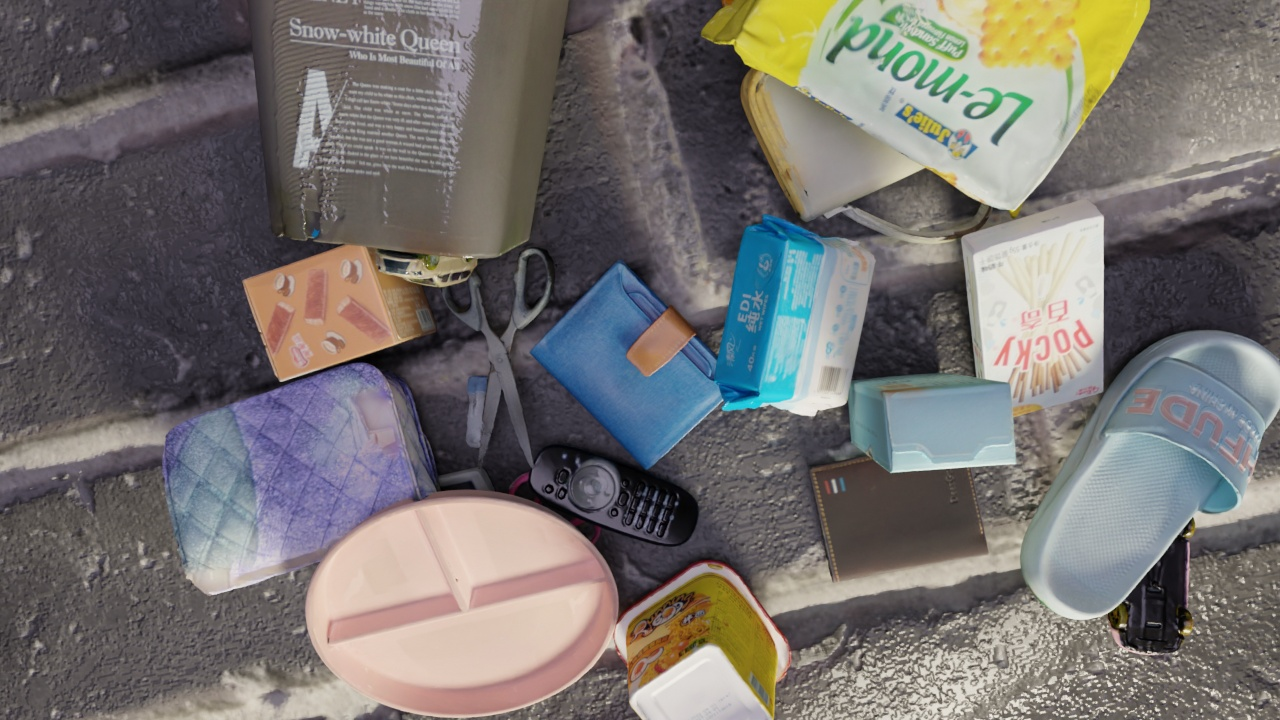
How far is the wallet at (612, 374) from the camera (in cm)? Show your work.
Edges: (573, 306), (693, 429)
True size ≈ 13.1 cm
Size in pixels = sqrt((693 - 573)^2 + (429 - 306)^2) = 172 px
Focal length ≈ 920 px
Depth = focal length * true size / size in pixels = 920 * 13.1 / 172 = 70.1 cm
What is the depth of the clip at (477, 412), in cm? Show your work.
Edges: (477, 375), (472, 447)
True size ≈ 5.7 cm
Size in pixels = sqrt((477 - 472)^2 + (447 - 375)^2) = 72 px
Depth = focal length * true size / size in pixels = 920 * 5.7 / 72 = 72.8 cm
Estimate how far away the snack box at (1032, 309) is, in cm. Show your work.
Edges: (1032, 214), (1032, 411)
True size ≈ 13.7 cm
Size in pixels = 411 - 214 = 197 px
Depth = focal length * true size / size in pixels = 920 * 13.7 / 197 = 64.0 cm
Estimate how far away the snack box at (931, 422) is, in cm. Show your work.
Edges: (850, 428), (1013, 416)
True size ≈ 11.1 cm
Size in pixels = sqrt((1013 - 850)^2 + (428 - 416)^2) = 163 px
Depth = focal length * true size / size in pixels = 920 * 11.1 / 163 = 62.7 cm
